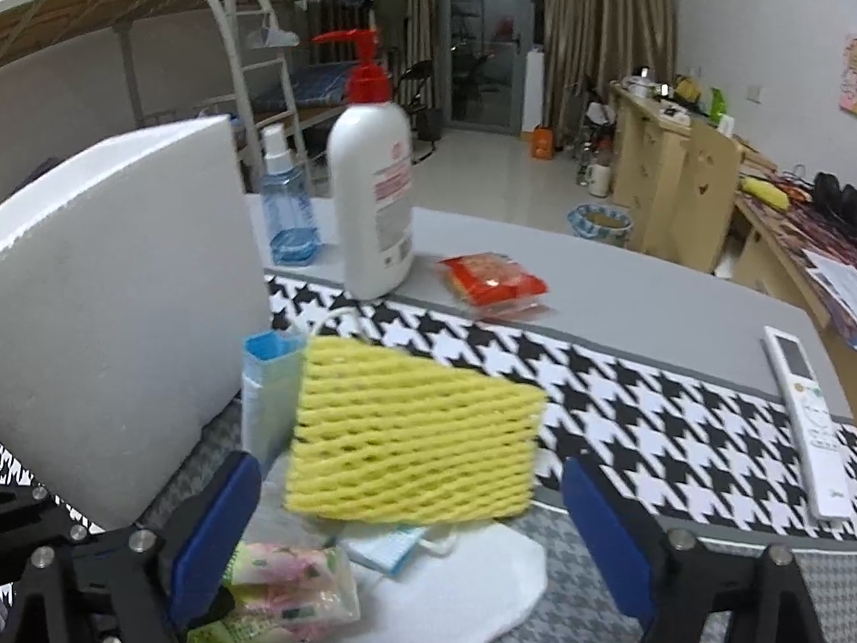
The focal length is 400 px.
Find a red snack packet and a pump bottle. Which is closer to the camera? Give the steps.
Red snack packet: at (492, 282), depth ~ 28.5 cm
Pump bottle: at (374, 187), depth ~ 24.8 cm
Depths: 24.8 < 28.5
Closer: pump bottle
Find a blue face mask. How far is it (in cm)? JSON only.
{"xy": [269, 397], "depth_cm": 15.6}
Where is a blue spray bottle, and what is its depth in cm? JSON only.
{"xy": [285, 206], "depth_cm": 32.3}
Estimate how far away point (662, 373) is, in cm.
24.7
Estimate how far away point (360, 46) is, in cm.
20.1
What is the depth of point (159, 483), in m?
0.19
